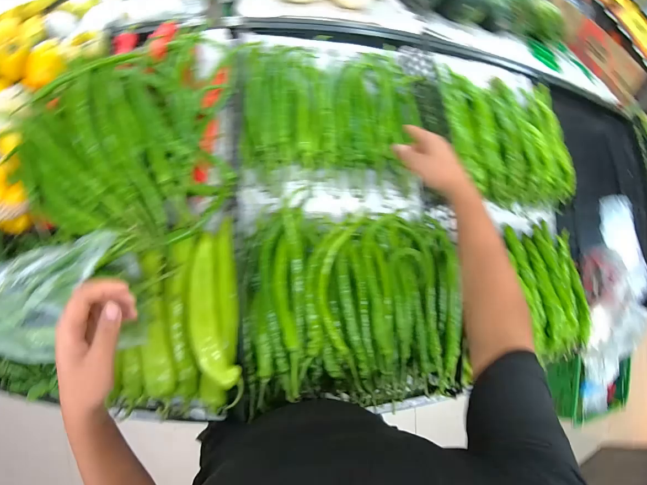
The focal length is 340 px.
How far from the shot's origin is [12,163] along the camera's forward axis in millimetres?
367

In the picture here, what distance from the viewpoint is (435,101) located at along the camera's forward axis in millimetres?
655

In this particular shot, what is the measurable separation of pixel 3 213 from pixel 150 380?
36.8cm

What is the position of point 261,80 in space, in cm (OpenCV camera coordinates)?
(-11.4, -31.6, 60.2)

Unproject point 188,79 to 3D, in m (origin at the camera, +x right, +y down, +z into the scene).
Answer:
(-0.226, -0.283, 0.506)

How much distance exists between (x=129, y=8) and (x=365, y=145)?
0.667 m

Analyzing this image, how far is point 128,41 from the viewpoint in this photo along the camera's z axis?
0.532 m

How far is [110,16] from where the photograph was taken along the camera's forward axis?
0.553m

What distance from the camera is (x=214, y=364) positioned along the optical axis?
406mm

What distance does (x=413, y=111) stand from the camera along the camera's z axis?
68.9cm

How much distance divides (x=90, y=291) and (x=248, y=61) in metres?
0.580

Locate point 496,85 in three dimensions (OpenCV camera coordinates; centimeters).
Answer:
(40.3, -34.0, 63.5)

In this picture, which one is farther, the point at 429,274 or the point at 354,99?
the point at 354,99

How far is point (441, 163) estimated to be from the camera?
0.468 metres

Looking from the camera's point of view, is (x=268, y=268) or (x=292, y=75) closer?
(x=268, y=268)

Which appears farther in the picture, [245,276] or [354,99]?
[354,99]

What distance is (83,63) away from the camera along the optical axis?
1.281 ft

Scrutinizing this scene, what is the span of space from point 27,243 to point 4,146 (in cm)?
19.8

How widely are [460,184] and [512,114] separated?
1.079 feet

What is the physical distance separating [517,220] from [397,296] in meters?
0.388

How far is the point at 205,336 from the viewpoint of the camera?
41.9 cm
